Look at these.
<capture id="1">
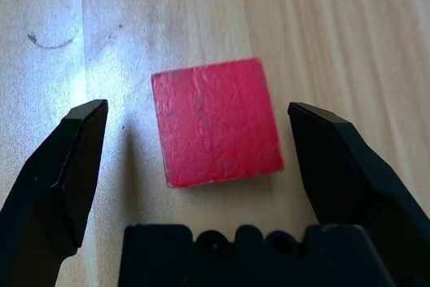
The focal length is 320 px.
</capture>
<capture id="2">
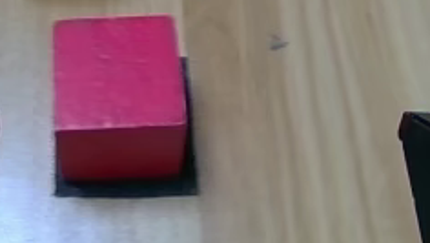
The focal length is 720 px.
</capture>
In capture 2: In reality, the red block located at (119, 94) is 1.6 inches wide.
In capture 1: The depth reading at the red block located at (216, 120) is 4.2 inches.
